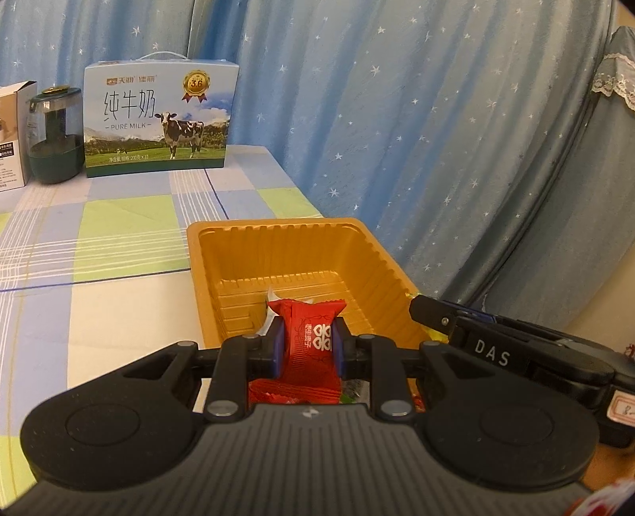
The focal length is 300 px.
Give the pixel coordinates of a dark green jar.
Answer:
(54, 139)

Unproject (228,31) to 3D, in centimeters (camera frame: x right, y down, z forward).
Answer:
(-19.7, -53.3, 55.5)

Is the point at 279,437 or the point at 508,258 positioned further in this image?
the point at 508,258

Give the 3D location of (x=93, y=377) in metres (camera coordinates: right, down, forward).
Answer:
(-0.190, 0.110, 0.193)

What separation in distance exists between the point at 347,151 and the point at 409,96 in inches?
9.72

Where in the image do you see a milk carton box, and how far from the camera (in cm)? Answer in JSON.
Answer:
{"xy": [159, 119], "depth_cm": 42.6}

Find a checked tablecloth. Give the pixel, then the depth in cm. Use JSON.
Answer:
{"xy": [119, 246], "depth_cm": 31.8}

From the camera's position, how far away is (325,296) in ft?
1.152

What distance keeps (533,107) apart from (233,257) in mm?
971

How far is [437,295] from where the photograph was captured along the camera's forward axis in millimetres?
1113

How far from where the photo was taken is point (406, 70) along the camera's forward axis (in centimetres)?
64.6

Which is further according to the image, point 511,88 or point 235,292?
point 511,88

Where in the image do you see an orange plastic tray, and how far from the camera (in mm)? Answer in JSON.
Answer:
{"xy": [294, 254], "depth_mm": 354}

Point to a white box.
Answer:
(12,135)

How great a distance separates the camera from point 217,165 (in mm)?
537

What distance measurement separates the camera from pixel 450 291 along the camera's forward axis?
50.23 inches

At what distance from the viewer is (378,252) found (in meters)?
0.338

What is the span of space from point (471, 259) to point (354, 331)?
3.487 ft

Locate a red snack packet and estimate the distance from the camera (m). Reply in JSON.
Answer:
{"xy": [314, 337], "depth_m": 0.136}

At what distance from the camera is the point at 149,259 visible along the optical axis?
0.319 meters

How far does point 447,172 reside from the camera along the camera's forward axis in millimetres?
902

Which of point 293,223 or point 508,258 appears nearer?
point 293,223

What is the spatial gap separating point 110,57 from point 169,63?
0.369m
